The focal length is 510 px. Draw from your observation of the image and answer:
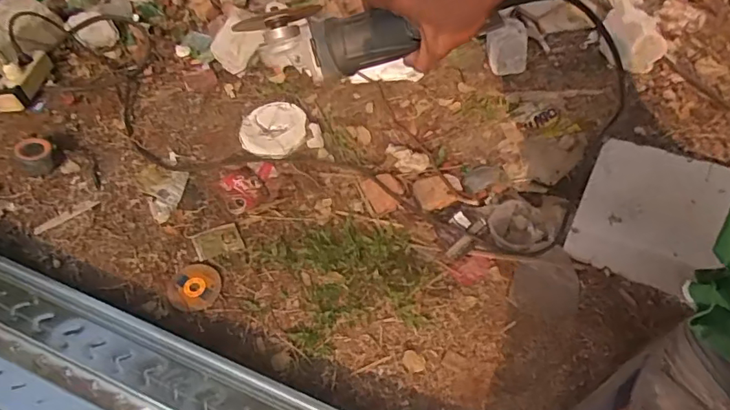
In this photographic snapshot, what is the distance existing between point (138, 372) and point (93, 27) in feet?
2.70

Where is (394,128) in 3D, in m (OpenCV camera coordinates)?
(0.058, -0.152, 1.012)

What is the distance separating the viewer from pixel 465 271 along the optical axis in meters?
0.83

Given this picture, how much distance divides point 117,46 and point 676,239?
1.15 m

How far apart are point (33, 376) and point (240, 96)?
621 mm

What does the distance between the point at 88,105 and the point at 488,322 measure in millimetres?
875

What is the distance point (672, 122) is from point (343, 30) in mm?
769

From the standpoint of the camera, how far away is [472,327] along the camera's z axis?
752 millimetres

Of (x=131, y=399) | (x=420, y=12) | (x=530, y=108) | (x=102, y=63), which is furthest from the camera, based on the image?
(x=102, y=63)

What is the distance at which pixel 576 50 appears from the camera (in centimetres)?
111.5

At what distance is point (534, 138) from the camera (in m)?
0.97

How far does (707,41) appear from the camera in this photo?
1.11 m

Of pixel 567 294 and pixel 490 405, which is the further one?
pixel 567 294

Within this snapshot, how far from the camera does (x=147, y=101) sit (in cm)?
104.9

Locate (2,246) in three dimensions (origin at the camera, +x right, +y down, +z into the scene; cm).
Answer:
(-57.2, 6.6, 80.6)

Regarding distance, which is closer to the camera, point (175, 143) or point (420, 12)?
point (420, 12)

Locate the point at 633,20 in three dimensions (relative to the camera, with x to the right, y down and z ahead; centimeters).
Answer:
(56.3, -38.8, 107.1)

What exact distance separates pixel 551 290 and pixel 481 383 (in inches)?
7.47

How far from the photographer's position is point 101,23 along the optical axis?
44.14 inches

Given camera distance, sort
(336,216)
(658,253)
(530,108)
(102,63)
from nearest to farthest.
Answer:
1. (658,253)
2. (336,216)
3. (530,108)
4. (102,63)

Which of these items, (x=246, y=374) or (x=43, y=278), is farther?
(x=43, y=278)

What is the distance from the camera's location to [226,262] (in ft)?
2.65

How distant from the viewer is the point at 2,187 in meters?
0.88
